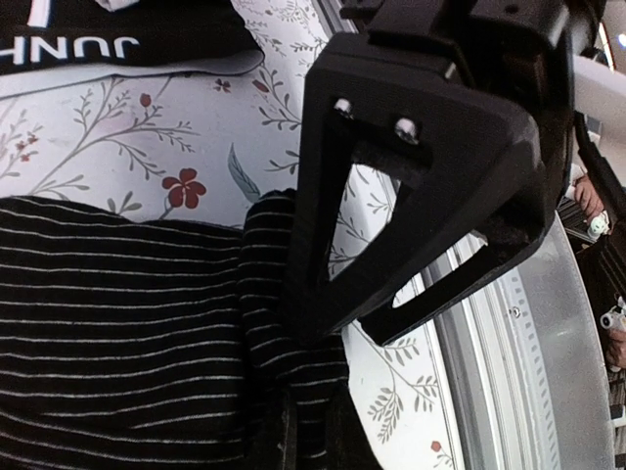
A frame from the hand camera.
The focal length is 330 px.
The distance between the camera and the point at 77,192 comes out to 9.6cm.
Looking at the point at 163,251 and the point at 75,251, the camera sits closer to the point at 75,251.
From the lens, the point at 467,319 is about 19.6cm away.
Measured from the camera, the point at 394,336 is 12.1cm away.
